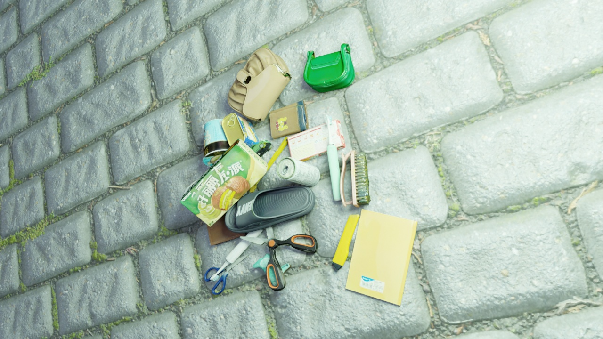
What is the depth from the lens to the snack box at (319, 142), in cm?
118.2
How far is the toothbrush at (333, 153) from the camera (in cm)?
112.9
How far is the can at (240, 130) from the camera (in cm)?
126.8
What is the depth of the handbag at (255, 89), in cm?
125.3
